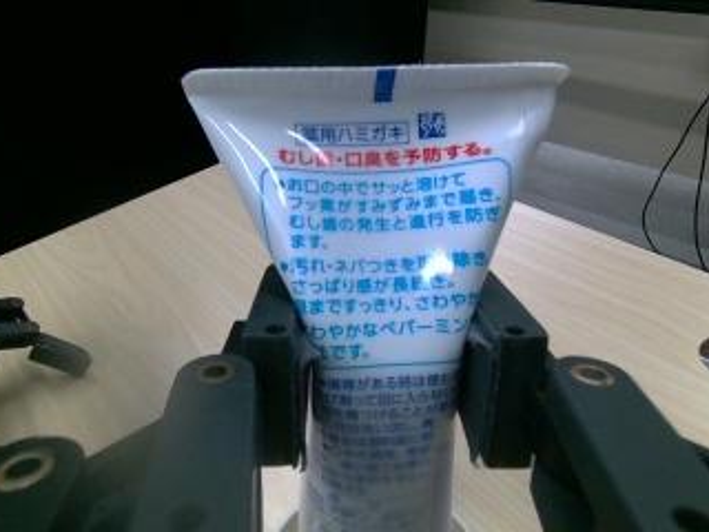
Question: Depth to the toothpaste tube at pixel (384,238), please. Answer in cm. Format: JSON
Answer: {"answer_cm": 8.0}

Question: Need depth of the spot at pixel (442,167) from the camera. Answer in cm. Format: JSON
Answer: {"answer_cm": 7.9}

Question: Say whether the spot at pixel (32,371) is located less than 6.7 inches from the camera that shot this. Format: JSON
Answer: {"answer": false}

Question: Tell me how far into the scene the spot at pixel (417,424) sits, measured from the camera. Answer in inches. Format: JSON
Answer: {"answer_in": 3.3}

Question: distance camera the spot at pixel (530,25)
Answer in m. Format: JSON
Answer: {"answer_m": 1.294}

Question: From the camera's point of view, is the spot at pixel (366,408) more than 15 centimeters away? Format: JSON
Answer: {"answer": false}

